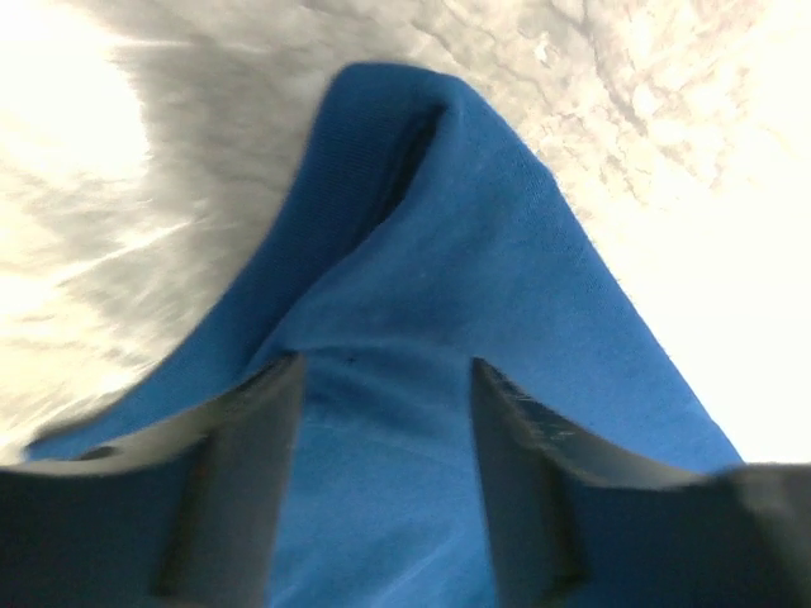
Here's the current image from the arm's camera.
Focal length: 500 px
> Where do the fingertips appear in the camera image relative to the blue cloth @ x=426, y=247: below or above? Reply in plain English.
In the camera image, the fingertips are below the blue cloth @ x=426, y=247.
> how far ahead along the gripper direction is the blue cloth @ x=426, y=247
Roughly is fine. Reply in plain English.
The blue cloth @ x=426, y=247 lies ahead of the gripper tips, along the gripper axis, by 0.02 m.
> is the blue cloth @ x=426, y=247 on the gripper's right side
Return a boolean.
true
